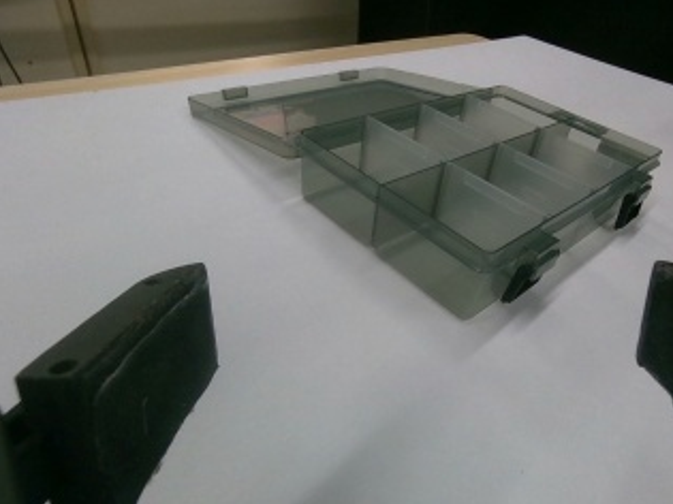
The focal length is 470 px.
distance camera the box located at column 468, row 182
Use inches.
9.1 inches
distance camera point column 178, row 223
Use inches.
9.9 inches
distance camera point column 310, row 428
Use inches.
6.5 inches
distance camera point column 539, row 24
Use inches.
38.7 inches
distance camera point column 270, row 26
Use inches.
59.2 inches
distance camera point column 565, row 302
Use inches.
8.8 inches
